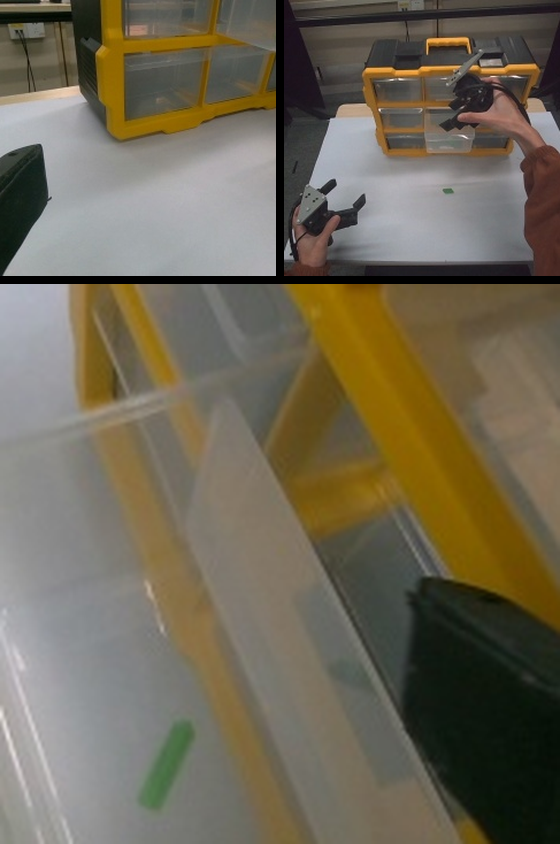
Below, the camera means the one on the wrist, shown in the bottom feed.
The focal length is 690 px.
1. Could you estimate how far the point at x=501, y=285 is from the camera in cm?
The camera is 15 cm from the point at x=501, y=285.
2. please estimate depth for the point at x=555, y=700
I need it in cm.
Somewhere near 8 cm.
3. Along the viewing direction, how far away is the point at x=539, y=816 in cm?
8 cm, roughly.
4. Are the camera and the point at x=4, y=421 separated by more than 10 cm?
yes
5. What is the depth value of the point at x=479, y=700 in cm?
9 cm, roughly.
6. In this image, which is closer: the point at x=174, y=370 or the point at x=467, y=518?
The point at x=467, y=518.
